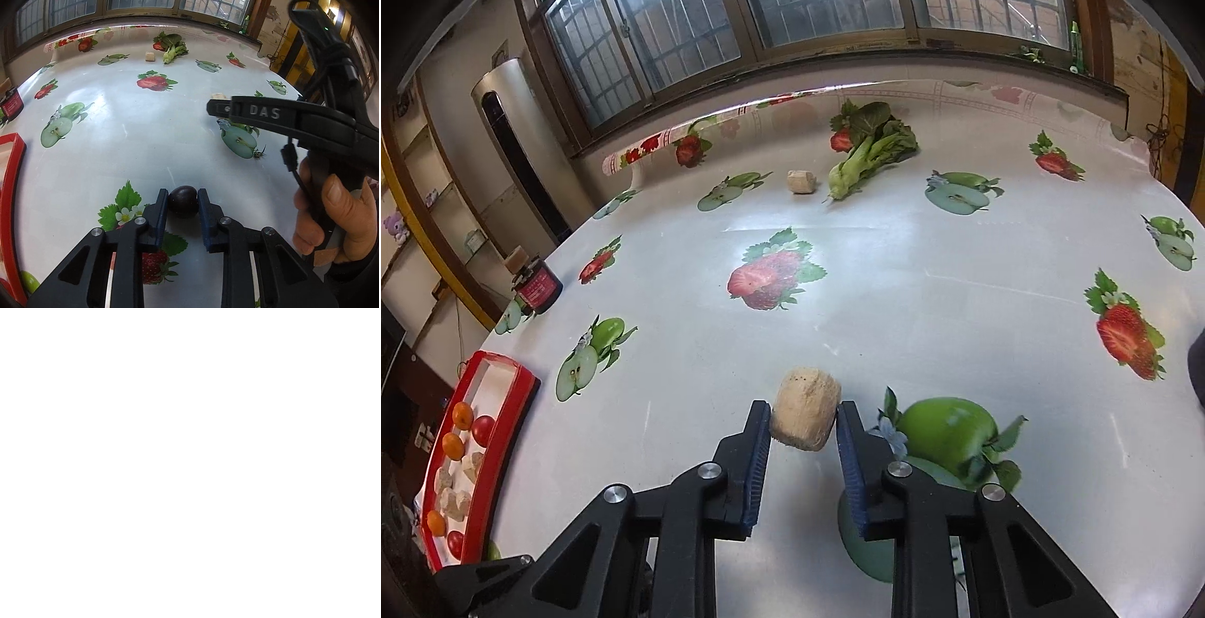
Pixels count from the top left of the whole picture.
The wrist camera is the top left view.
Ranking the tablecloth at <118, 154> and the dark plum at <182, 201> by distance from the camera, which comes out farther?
the tablecloth
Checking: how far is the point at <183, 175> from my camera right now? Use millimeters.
roughly 147 mm
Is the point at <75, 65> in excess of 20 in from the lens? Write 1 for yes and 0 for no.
0
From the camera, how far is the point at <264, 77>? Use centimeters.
roughly 42.0 cm
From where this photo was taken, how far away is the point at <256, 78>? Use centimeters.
roughly 38.1 cm
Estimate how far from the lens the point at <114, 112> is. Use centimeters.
roughly 18.1 cm
